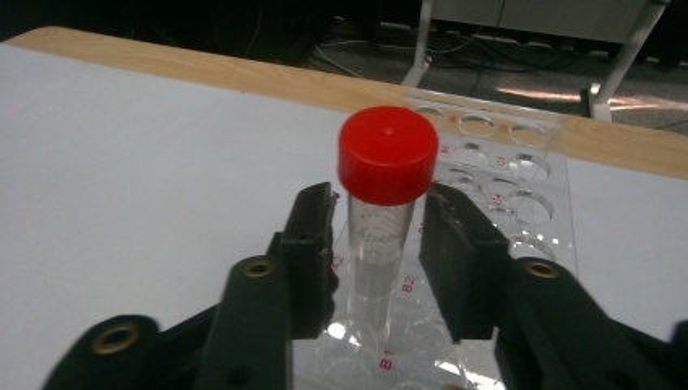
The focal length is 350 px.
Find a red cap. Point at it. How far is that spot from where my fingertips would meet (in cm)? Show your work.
Where the fingertips would meet: at (371, 215), depth ~ 11.2 cm
Red cap: at (388, 135), depth ~ 6.0 cm
Forward = object depth - fingertip depth = 6.0 - 11.2 = -5.2 cm
Right of the fingertips ~ -0.1 cm
Down from the fingertips ~ -1.7 cm
Straight-line distance = sqrt(forward**2 + right**2 + down**2) = sqrt((-5.2)**2 + (-0.1)**2 + (-1.7)**2) = 5.5 cm
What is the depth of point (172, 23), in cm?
137.5
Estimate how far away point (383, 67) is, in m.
1.678
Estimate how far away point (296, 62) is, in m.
1.641
